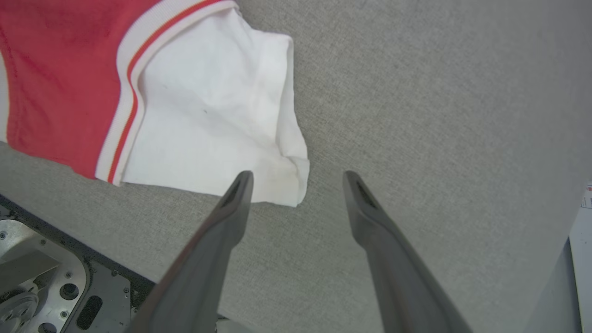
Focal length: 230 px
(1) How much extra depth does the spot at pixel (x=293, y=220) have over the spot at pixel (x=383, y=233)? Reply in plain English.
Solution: The extra depth of the spot at pixel (x=293, y=220) over the spot at pixel (x=383, y=233) is 0.092m.
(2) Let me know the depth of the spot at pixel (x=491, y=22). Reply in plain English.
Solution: Along the camera's viewing axis, the spot at pixel (x=491, y=22) is 0.191m out.
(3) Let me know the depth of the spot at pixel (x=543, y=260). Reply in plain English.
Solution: The range from the camera to the spot at pixel (x=543, y=260) is 0.201m.
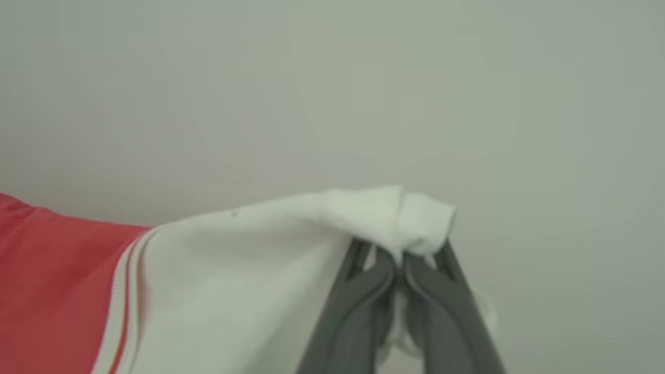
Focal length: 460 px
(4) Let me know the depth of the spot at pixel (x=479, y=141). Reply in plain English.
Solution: Along the camera's viewing axis, the spot at pixel (x=479, y=141) is 0.264m out.
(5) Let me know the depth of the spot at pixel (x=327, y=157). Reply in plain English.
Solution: The range from the camera to the spot at pixel (x=327, y=157) is 0.293m.
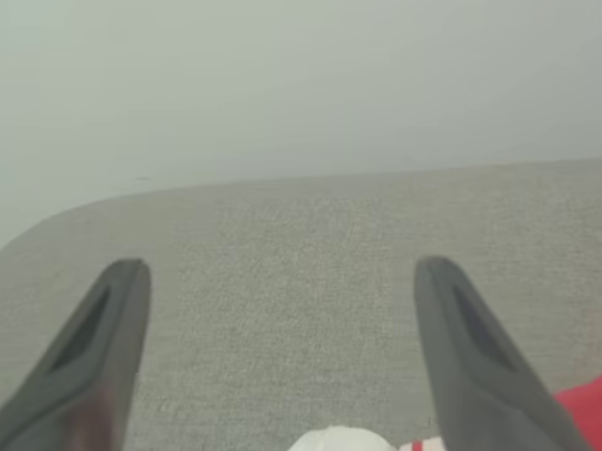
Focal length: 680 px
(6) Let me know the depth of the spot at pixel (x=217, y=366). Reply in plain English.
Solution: Along the camera's viewing axis, the spot at pixel (x=217, y=366) is 0.307m out.
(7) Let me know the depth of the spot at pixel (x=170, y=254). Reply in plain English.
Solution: The range from the camera to the spot at pixel (x=170, y=254) is 0.418m.
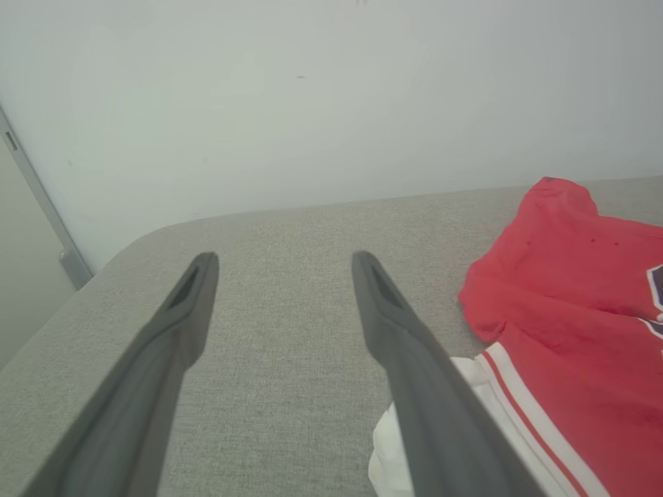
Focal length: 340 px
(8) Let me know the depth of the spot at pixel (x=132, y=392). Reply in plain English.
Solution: Along the camera's viewing axis, the spot at pixel (x=132, y=392) is 0.060m out.
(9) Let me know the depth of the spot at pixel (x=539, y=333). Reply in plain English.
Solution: The range from the camera to the spot at pixel (x=539, y=333) is 0.227m.
